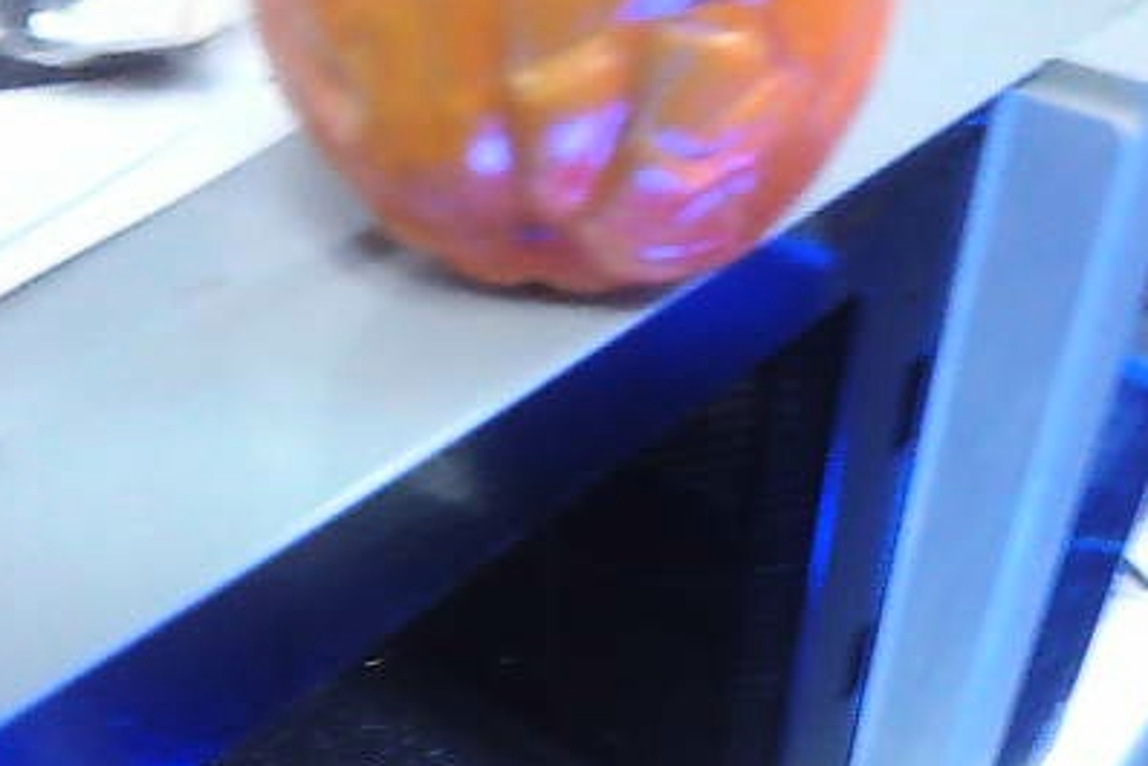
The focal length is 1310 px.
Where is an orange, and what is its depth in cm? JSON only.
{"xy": [565, 44], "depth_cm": 12.9}
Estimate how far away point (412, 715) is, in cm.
39.7
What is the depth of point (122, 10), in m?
0.22
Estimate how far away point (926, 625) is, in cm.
32.9
